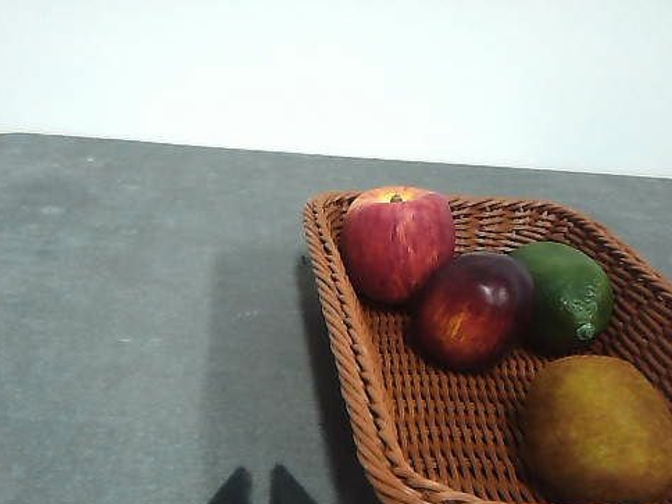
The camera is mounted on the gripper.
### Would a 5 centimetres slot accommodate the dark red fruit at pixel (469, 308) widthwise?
No

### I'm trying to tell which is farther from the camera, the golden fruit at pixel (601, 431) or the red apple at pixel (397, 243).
The red apple

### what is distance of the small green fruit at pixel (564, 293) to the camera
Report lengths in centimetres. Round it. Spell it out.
Thirty-four centimetres

